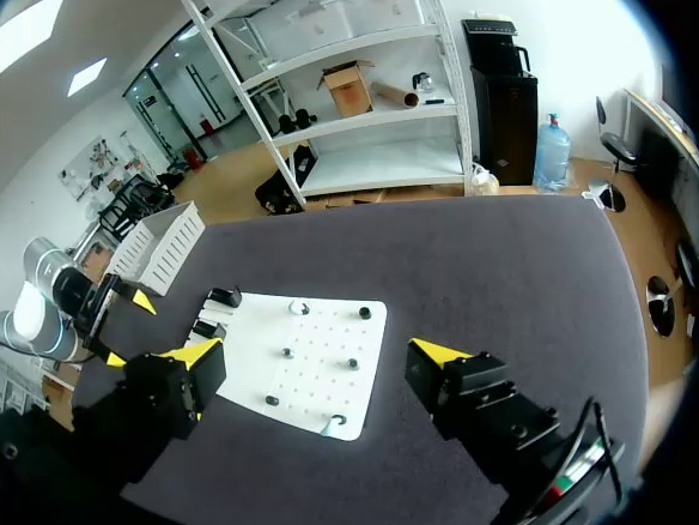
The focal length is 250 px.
Input: I'd like the distance from the camera to the spot at pixel (448, 109).
Output: Estimated at 101 centimeters.
Input: depth check: the spot at pixel (152, 80) vs the spot at pixel (429, 245), which is farther
Output: The spot at pixel (152, 80).
Input: Looking at this photo, what's the depth of the spot at pixel (210, 72)?
Output: Its depth is about 247 centimeters.
Input: How far away does the spot at pixel (196, 73) sit from the point where this was shot?
Output: I'd say 246 centimeters.
Input: Is the spot at pixel (202, 54) more in the foreground than the spot at pixel (315, 225)? Write 1 for yes and 0 for no.
Output: 0
